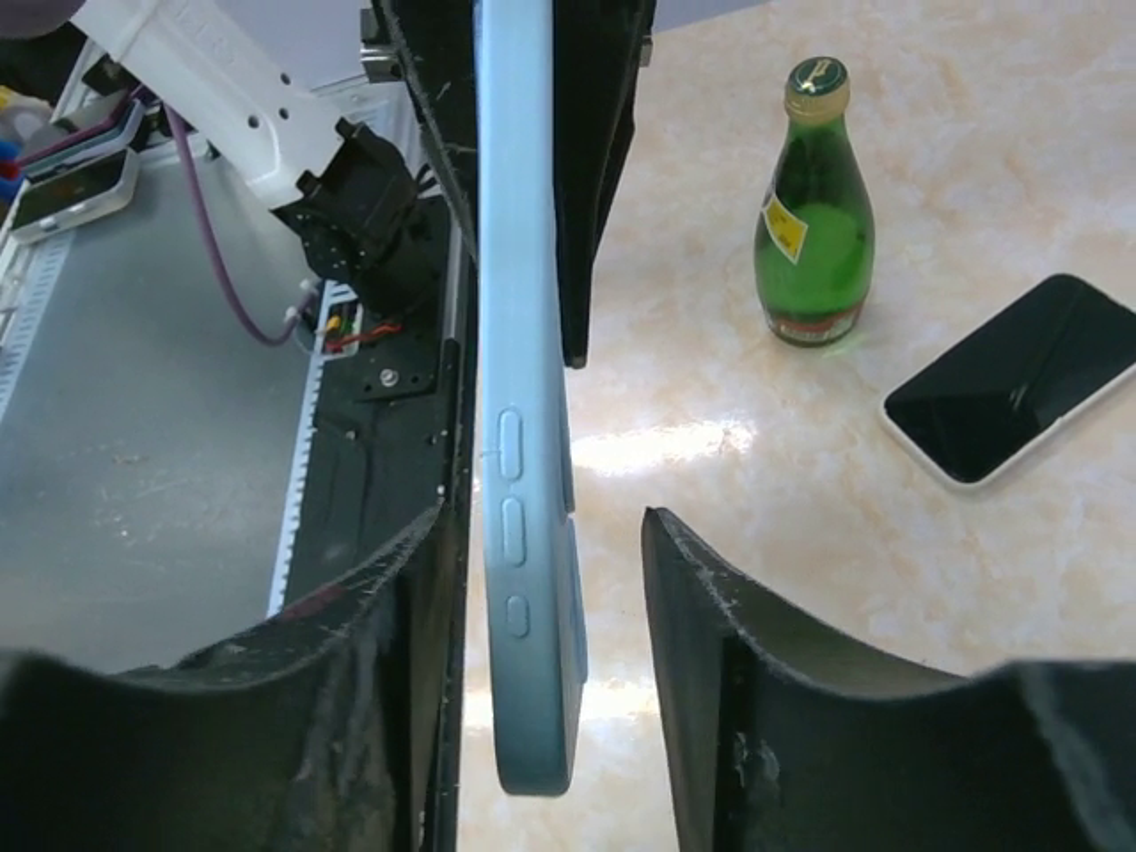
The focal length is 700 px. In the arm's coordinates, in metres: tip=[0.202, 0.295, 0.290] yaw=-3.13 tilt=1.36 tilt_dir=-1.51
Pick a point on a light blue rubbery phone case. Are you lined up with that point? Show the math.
Light blue rubbery phone case: pixel (538, 643)
Where the gripper would land if lowered straight down: (550, 526)
Error right in the picture ≈ 0.005 m
Error up in the picture ≈ -0.030 m
Picture right, in the arm's axes = (cos(yaw), sin(yaw)) = (cos(-3.13), sin(-3.13)) = (-1.000, -0.012)
Picture up, in the arm's axes = (-sin(yaw), cos(yaw)) = (0.012, -1.000)
Move = error right × picture right + error up × picture up = 0.005 × (-1.000, -0.012) + (-0.030) × (0.012, -1.000) = (-0.005, 0.030) m
Goal = tip + move = (0.202, 0.295) + (-0.005, 0.030) = (0.197, 0.325) m
Distance to move = √((-0.005)² + 0.030²) = 0.030 m
Lined up (within 0.02 m)? 0.030 ≥ 0.02, so no
